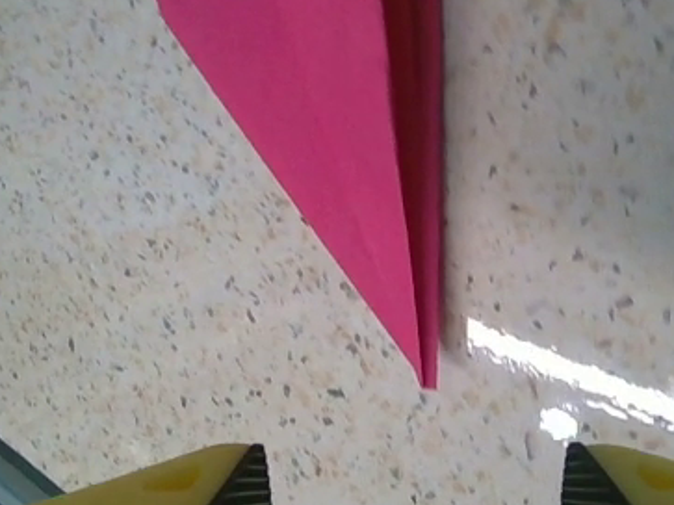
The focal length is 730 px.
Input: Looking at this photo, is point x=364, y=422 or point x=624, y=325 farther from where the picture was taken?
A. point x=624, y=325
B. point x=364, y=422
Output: B. point x=364, y=422
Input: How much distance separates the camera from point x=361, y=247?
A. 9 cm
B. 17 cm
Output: B. 17 cm
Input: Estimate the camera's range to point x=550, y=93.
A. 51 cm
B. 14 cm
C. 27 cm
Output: B. 14 cm
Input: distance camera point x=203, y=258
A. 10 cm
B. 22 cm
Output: B. 22 cm
